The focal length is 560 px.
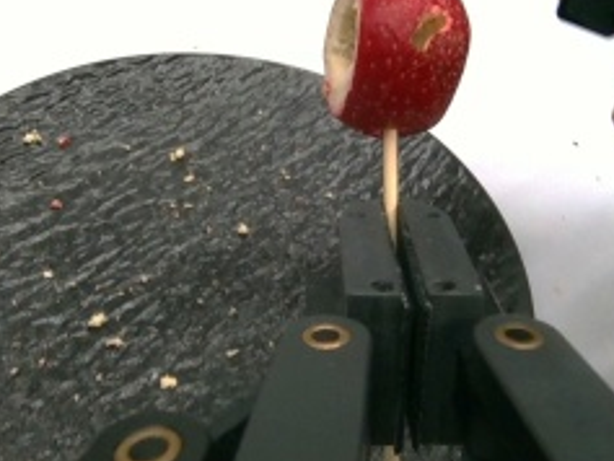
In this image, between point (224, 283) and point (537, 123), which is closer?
point (224, 283)

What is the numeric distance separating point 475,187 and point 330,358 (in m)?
0.17

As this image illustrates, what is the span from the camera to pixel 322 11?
33.7 cm

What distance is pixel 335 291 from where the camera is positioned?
0.09 m

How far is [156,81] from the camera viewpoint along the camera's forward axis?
0.24 meters

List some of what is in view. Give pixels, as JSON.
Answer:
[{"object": "skewer", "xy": [387, 182]}]

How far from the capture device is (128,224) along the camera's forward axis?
19.7cm

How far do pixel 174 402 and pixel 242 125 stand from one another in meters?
0.12

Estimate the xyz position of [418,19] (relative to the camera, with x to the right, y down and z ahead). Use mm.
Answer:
(18, -34, 88)

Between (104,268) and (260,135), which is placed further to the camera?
(260,135)

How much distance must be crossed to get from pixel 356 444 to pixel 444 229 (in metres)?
0.05

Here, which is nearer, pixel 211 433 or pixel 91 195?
pixel 211 433

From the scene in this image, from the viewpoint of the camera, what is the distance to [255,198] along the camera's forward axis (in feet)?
0.71

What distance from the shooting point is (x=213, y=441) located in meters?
0.06

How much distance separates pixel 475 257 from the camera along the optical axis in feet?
0.67

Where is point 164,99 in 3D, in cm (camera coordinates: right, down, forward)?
(-5.9, -5.4, 23.3)

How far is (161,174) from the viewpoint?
0.703 feet

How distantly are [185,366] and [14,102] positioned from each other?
120 mm
